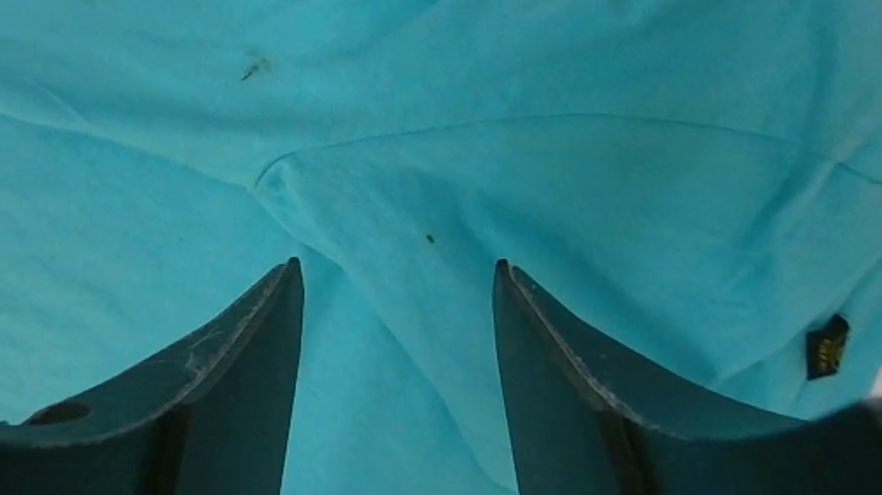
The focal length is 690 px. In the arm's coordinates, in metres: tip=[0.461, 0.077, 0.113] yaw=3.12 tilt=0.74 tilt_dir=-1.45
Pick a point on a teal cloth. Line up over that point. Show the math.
Teal cloth: pixel (175, 46)
Spot straight below the gripper: (427, 222)
Gap right in the picture ≈ -0.089 m
Gap up in the picture ≈ 0.059 m
Picture right, in the arm's axes = (cos(yaw), sin(yaw)) = (cos(3.12), sin(3.12)) = (-1.000, 0.022)
Picture up, in the arm's axes = (-sin(yaw), cos(yaw)) = (-0.022, -1.000)
Move = gap right × picture right + gap up × picture up = -0.089 × (-1.000, 0.022) + 0.059 × (-0.022, -1.000) = (0.088, -0.061) m
Target = tip + move = (0.461, 0.077) + (0.088, -0.061) = (0.549, 0.016) m
Distance to move = √(0.088² + (-0.061)²) = 0.107 m
Lined up before the move (within 0.02 m)? 0.107 ≥ 0.02, so no
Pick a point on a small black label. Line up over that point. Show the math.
Small black label: pixel (825, 345)
Spot straight below the gripper: (427, 222)
Gap right in the picture ≈ 0.124 m
Gap up in the picture ≈ -0.037 m
Picture right, in the arm's axes = (cos(yaw), sin(yaw)) = (cos(3.12), sin(3.12)) = (-1.000, 0.022)
Picture up, in the arm's axes = (-sin(yaw), cos(yaw)) = (-0.022, -1.000)
Move = gap right × picture right + gap up × picture up = 0.124 × (-1.000, 0.022) + (-0.037) × (-0.022, -1.000) = (-0.123, 0.040) m
Target = tip + move = (0.461, 0.077) + (-0.123, 0.040) = (0.338, 0.117) m
Distance to move = √((-0.123)² + 0.040²) = 0.129 m
Lined up before the move (within 0.02 m)? 0.129 ≥ 0.02, so no
